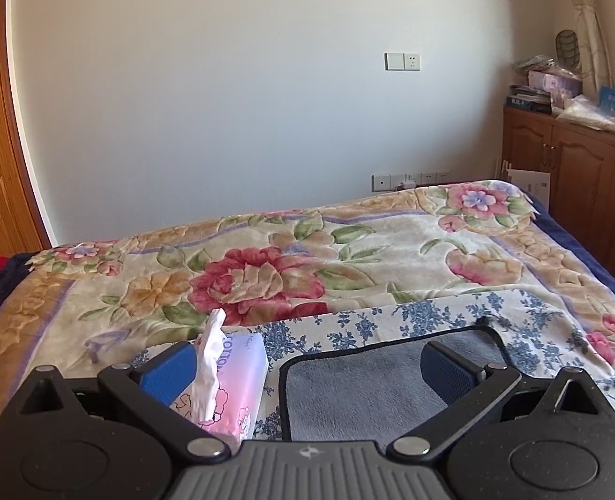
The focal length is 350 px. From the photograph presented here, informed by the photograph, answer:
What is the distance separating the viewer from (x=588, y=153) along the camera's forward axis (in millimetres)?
990

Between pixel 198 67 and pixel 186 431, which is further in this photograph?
pixel 198 67

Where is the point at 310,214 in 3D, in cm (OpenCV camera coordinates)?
(0.7, -8.9, 86.5)

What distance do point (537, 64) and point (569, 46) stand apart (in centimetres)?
34.6

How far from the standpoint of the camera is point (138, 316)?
58.1 centimetres

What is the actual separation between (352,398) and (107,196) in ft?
5.227

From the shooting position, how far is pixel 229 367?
359mm

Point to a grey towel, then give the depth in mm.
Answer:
[355, 384], 382 mm

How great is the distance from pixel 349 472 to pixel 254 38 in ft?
5.105

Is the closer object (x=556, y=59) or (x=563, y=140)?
(x=563, y=140)

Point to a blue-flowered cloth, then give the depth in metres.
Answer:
(401,314), 0.493 metres

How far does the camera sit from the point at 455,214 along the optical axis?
81.7cm

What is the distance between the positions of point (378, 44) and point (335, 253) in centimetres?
113.3

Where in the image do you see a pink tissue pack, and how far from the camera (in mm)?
[233,389], 331 mm

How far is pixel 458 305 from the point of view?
1.633 ft

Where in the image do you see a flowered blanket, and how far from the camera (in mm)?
(261, 276), 669 mm

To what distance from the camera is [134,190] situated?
1.508m

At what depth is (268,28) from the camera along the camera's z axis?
1.261 meters

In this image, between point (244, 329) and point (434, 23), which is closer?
point (244, 329)

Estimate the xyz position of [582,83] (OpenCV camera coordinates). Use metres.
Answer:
(1.268, -0.791, 1.096)

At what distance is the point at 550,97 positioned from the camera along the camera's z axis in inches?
46.41
